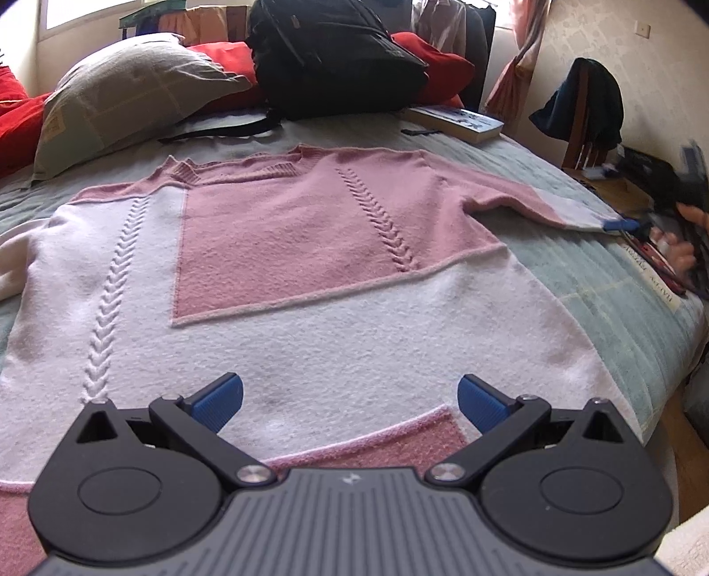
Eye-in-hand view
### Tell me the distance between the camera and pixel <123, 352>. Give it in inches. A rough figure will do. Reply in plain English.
The camera's distance to pixel <123, 352> comes out to 7 inches.

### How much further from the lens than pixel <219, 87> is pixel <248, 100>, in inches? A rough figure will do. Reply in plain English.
The difference in camera distance, pixel <248, 100> minus pixel <219, 87>, is 4 inches.

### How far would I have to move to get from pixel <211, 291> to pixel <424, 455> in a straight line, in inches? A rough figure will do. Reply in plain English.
Between pixel <211, 291> and pixel <424, 455>, the distance is 7 inches.

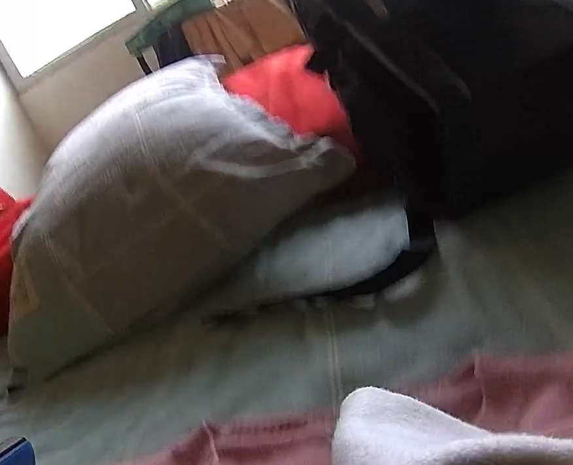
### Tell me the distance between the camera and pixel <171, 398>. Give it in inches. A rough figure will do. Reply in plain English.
The camera's distance to pixel <171, 398> comes out to 14 inches.

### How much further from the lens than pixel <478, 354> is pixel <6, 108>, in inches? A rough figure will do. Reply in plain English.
The difference in camera distance, pixel <6, 108> minus pixel <478, 354>, is 74 inches.

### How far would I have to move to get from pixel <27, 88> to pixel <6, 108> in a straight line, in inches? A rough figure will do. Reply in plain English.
Between pixel <27, 88> and pixel <6, 108>, the distance is 7 inches.

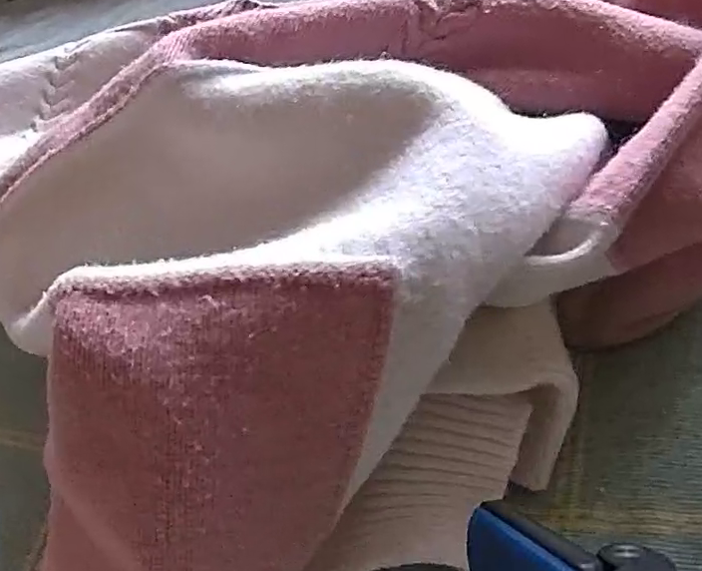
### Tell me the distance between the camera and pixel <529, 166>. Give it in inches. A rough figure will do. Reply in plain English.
The camera's distance to pixel <529, 166> comes out to 7 inches.

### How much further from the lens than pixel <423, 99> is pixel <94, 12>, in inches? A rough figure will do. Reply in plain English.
The difference in camera distance, pixel <94, 12> minus pixel <423, 99>, is 14 inches.

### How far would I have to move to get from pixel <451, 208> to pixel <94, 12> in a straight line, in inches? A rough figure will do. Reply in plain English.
Between pixel <451, 208> and pixel <94, 12>, the distance is 19 inches.

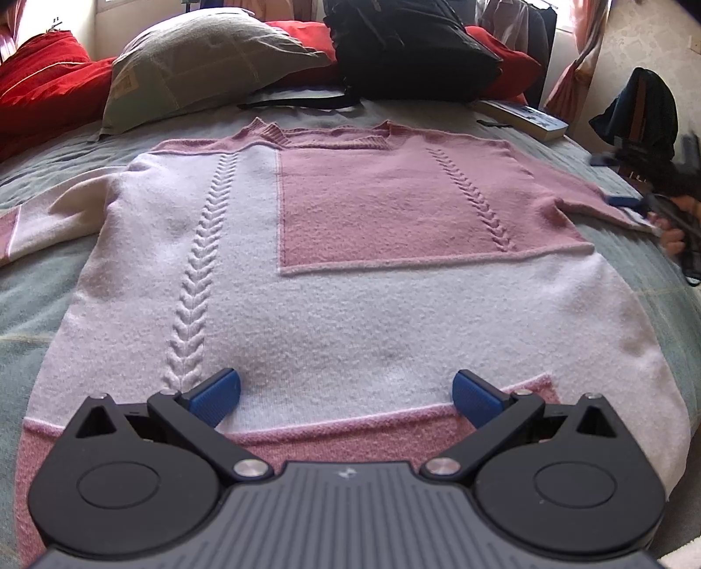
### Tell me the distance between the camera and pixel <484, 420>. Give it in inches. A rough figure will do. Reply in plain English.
The camera's distance to pixel <484, 420> comes out to 4 inches.

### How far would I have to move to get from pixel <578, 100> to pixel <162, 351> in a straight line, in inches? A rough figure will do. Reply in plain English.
Between pixel <578, 100> and pixel <162, 351>, the distance is 91 inches.

